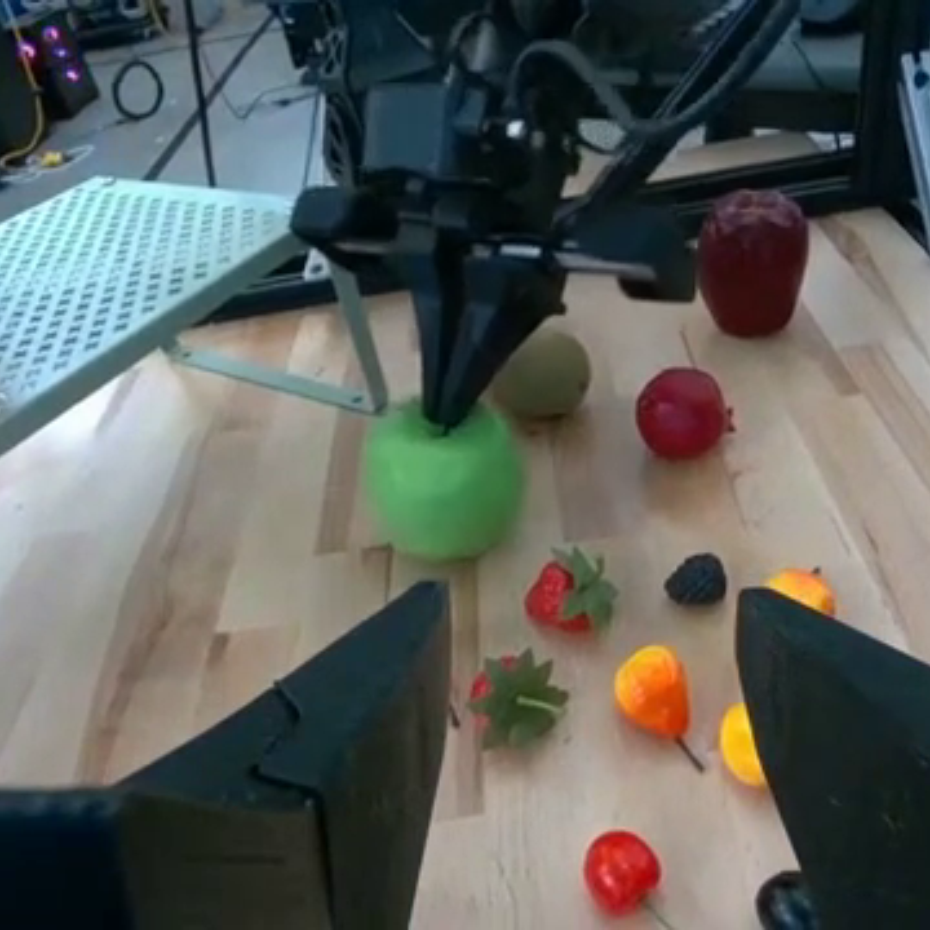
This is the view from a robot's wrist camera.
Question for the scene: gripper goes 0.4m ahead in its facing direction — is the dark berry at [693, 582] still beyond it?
No.
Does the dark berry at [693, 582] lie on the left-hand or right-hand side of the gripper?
Right.
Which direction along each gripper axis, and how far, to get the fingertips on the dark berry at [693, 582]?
0.065m right, then 0.114m down, then 0.230m forward.
